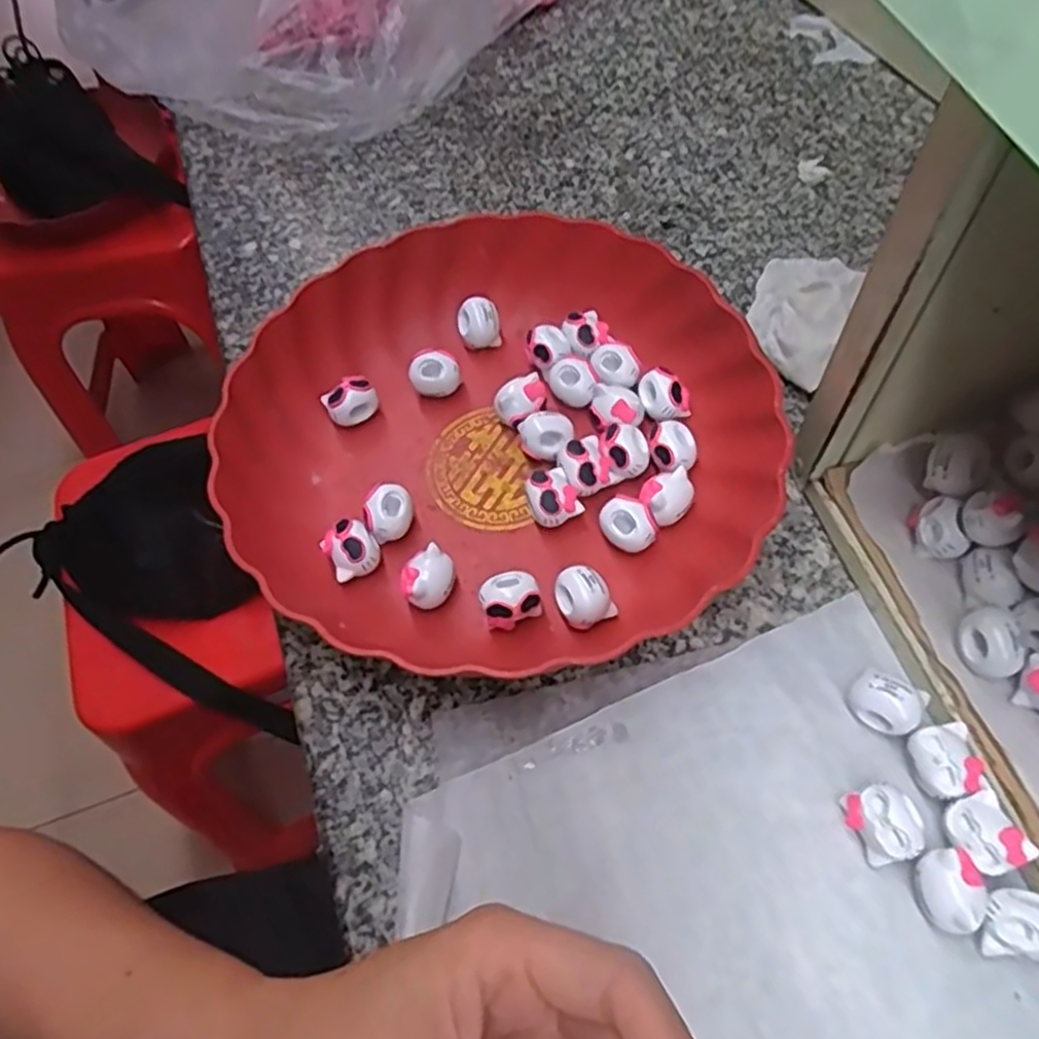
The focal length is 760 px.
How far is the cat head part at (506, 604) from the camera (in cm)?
32.6
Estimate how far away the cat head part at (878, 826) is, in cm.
27.3
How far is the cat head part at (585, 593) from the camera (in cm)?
32.4
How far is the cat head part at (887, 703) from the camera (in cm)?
29.5
